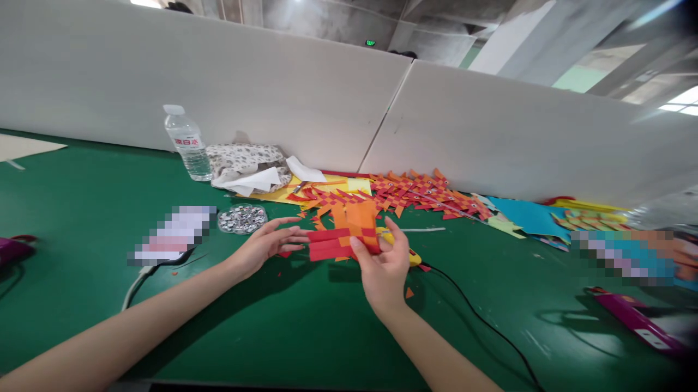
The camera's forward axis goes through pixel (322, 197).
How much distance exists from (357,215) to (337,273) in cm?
15.5

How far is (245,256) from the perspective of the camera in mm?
220

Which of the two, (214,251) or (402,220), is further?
(402,220)

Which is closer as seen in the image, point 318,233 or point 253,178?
point 318,233

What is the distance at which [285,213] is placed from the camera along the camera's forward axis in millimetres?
413

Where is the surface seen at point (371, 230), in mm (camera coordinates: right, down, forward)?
(68, 62, 237)

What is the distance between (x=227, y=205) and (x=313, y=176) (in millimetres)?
274

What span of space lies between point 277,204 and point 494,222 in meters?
0.65

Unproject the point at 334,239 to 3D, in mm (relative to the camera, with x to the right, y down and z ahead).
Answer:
(19, 86, 258)

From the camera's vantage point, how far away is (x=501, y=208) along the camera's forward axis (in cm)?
59.8

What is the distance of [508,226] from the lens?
1.672 ft

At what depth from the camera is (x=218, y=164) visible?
42.8 cm

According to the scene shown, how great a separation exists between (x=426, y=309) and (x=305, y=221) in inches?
11.65

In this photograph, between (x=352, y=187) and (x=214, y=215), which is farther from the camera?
(x=352, y=187)

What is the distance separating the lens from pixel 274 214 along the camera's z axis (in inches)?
15.83

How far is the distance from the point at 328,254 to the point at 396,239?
0.10 m

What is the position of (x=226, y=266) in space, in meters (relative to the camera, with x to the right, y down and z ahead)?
(-0.121, 0.116, 0.215)

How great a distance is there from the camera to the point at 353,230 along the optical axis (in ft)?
0.82

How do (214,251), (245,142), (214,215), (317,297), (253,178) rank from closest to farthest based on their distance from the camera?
(317,297)
(214,251)
(214,215)
(253,178)
(245,142)

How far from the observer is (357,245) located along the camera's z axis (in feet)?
0.81

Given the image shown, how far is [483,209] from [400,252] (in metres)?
0.54

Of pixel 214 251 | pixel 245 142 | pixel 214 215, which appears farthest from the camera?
pixel 245 142

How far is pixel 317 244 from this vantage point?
26.1cm
